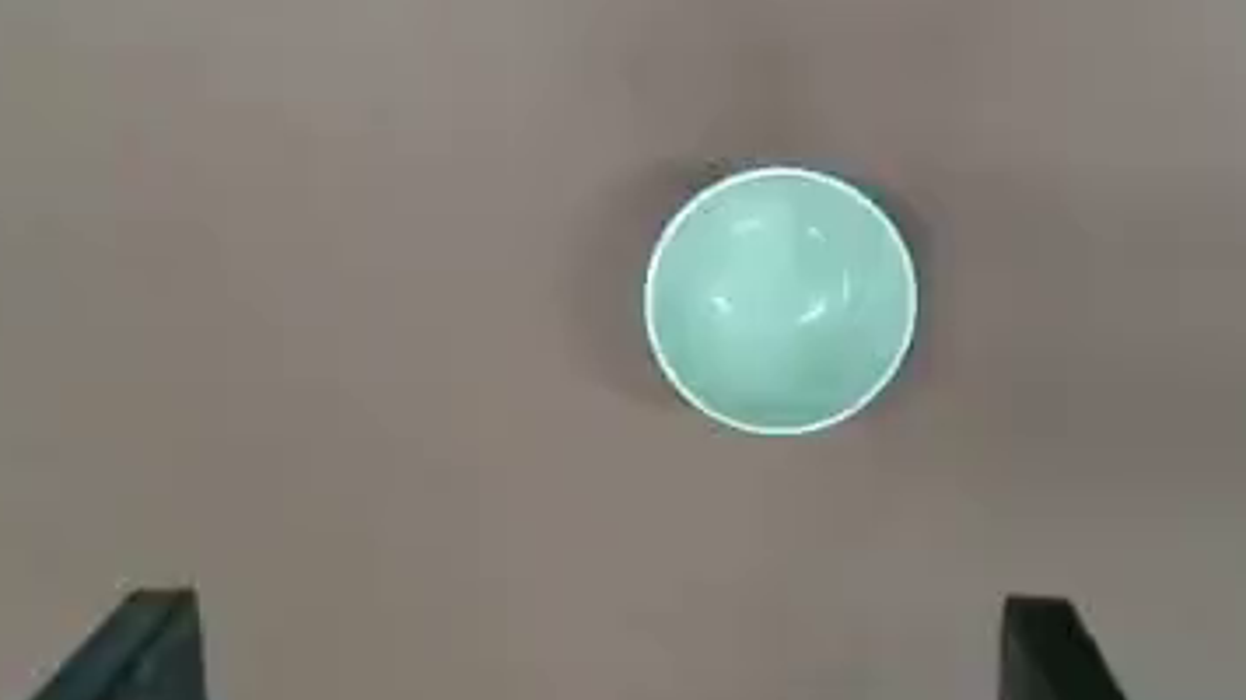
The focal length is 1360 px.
**How wide should I open the fingers to get around the small green bowl? (in centimetres) Answer in JSON.**
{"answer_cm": 12.3}

**If I'm looking through this camera, how far away is the small green bowl? (in centimetres) Answer in JSON.**
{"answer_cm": 64.5}

